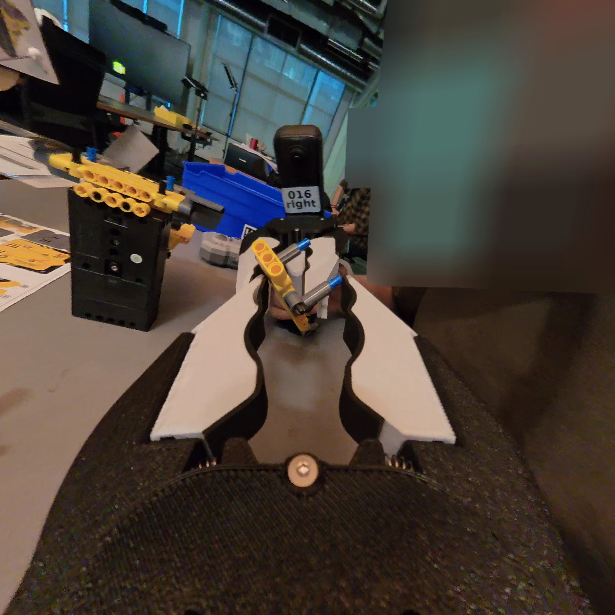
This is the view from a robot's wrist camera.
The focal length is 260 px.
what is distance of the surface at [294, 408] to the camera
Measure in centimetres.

22.2 cm

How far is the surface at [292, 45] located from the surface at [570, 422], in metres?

6.504 m

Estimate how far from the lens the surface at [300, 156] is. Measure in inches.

9.4 in

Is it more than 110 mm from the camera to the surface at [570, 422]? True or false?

true

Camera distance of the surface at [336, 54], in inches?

183.2 in

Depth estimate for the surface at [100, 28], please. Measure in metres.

3.770 m

